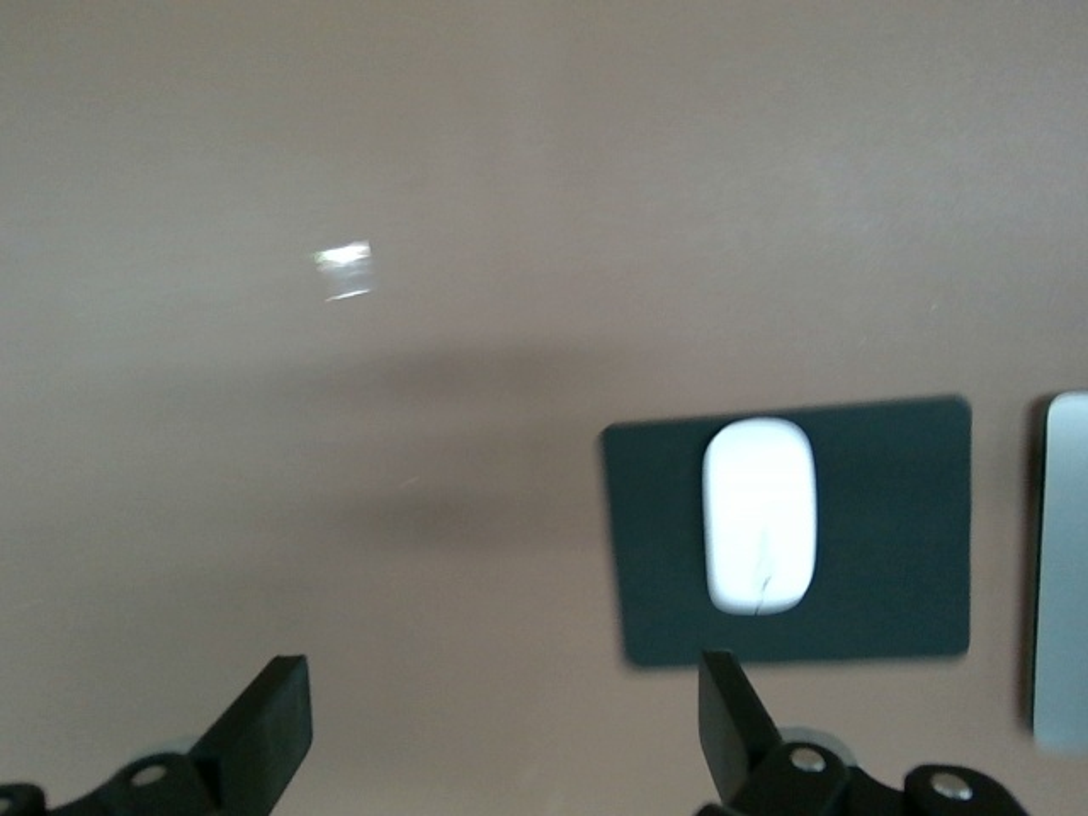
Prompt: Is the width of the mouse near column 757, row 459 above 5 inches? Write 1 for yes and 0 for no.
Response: 0

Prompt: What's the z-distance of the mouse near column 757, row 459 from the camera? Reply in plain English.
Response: The image puts the mouse near column 757, row 459 at a depth of 14.8 inches.

